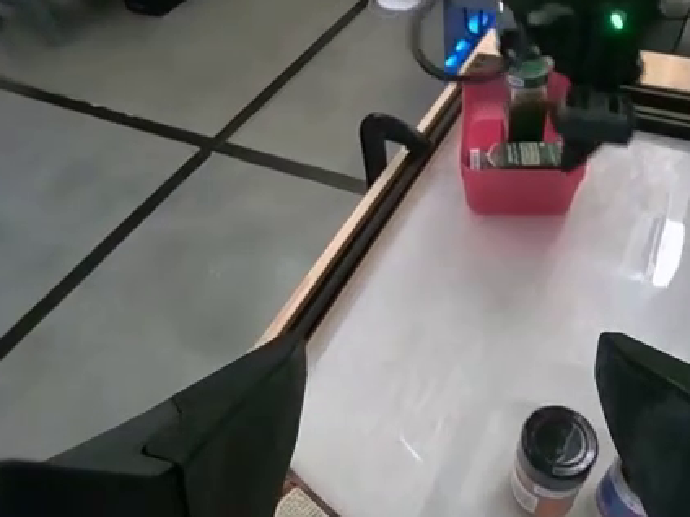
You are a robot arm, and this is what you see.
Input: Is the small round jar at 558,436's width bigger than 6cm?
Output: no
Input: Tell me how far it is between the small round jar at 558,436 and the pink bin at 505,191. Report lengths in cm. Just the number.
Output: 30.2
Input: The pink bin at 505,191 — depth? Report lengths in cm. Just the number.
Output: 55.0
Input: The small round jar at 558,436 — depth? Report lengths in cm. Just the number.
Output: 30.8
